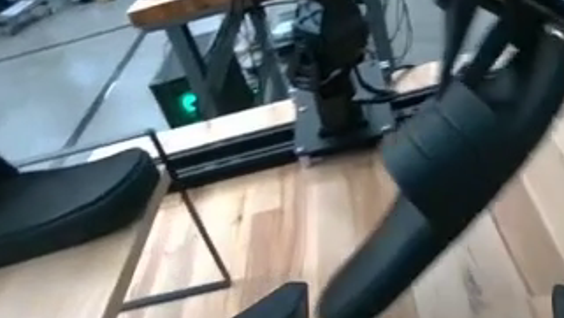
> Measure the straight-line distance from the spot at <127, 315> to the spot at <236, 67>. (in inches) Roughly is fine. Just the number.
79
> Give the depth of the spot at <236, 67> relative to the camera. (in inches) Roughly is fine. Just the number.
100
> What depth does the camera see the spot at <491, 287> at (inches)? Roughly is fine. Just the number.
19
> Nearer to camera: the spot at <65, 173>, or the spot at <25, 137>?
spot at <65, 173>
